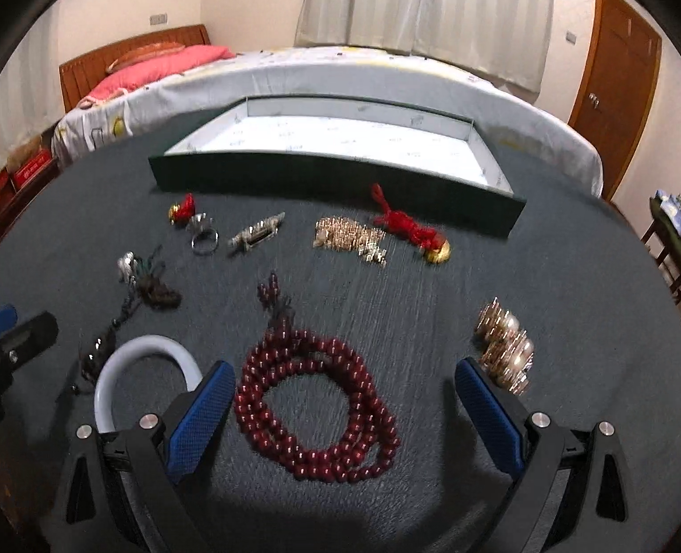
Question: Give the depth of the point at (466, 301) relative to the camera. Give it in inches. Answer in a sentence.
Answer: Along the camera's viewing axis, the point at (466, 301) is 5.7 inches out.

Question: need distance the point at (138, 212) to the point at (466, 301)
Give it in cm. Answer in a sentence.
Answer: A straight line from the point at (138, 212) to the point at (466, 301) would be 26.9 centimeters long.

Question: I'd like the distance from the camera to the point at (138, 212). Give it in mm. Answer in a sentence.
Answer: The point at (138, 212) appears at a camera distance of 192 millimeters.

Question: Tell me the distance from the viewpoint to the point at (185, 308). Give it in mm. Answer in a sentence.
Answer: The distance between the lens and the point at (185, 308) is 133 millimeters.

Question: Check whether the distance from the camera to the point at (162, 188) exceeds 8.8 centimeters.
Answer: Yes

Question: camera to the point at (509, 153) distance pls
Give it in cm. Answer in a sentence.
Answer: The camera sees the point at (509, 153) at a depth of 37.7 centimeters.

